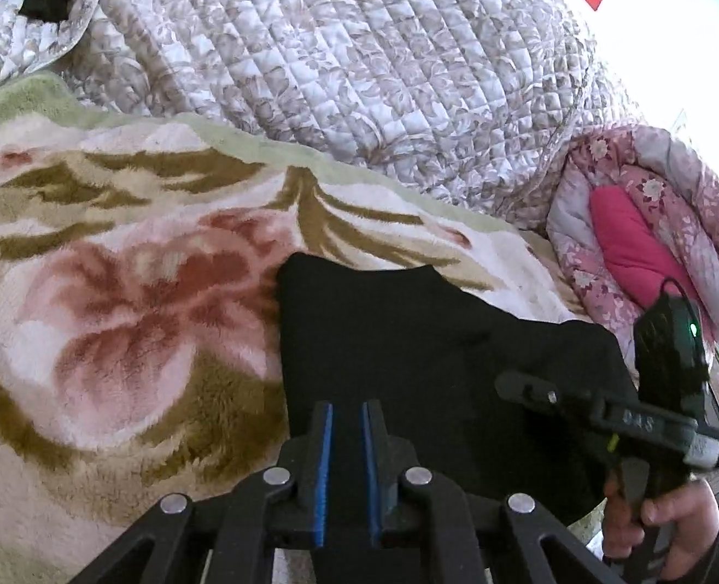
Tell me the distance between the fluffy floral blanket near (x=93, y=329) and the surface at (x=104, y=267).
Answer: 48 millimeters
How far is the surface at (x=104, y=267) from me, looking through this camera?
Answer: Depth: 168 millimeters.
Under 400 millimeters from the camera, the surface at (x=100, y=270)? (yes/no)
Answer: yes
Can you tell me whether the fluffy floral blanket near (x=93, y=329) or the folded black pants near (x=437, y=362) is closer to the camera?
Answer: The fluffy floral blanket is nearer.
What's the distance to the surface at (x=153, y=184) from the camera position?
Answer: 228 millimeters, roughly.
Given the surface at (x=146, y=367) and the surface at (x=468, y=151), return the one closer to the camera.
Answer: the surface at (x=146, y=367)
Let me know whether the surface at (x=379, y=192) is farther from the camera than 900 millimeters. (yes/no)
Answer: no
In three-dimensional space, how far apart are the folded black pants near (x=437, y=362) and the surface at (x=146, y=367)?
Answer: approx 178 millimeters
